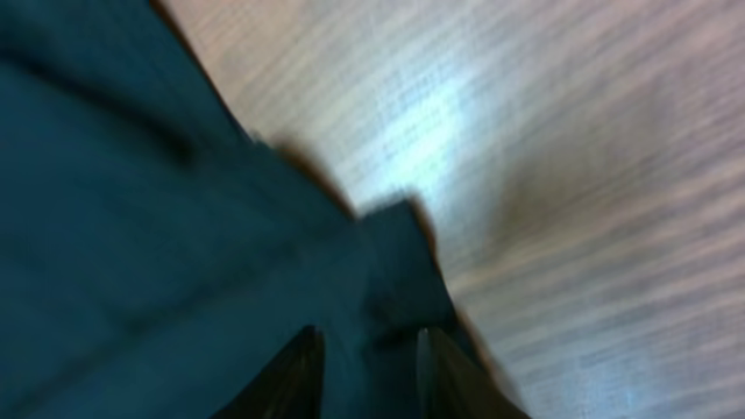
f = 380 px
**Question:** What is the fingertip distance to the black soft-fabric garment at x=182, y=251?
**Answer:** 108 mm

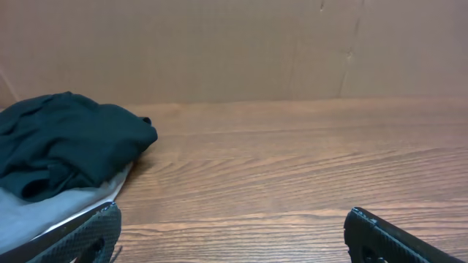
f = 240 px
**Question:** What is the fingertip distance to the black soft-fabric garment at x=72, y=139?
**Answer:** 261 mm

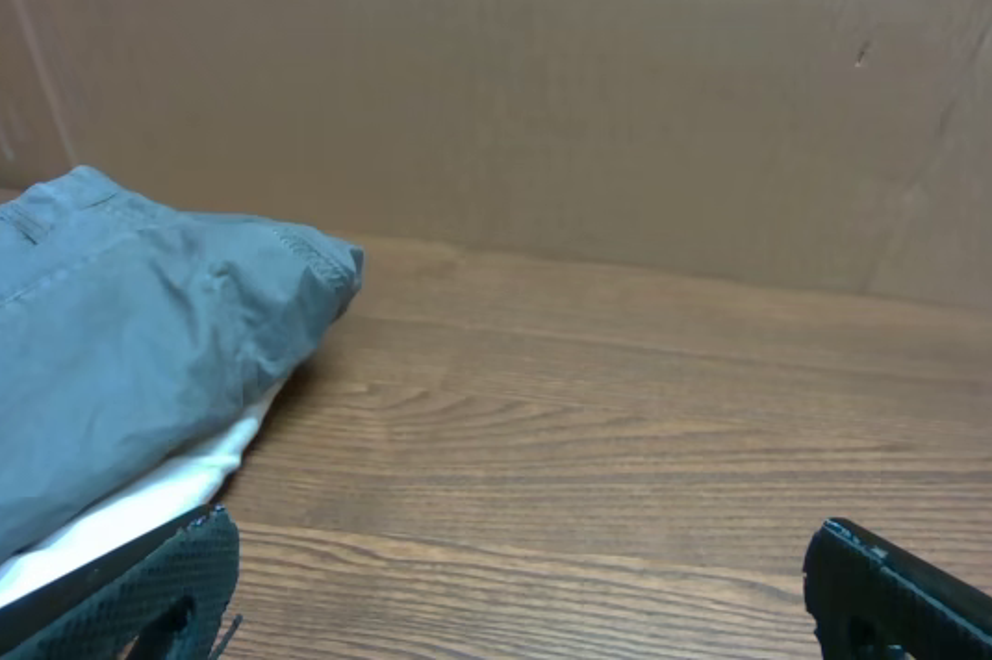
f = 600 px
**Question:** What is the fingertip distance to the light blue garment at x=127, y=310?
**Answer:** 271 mm

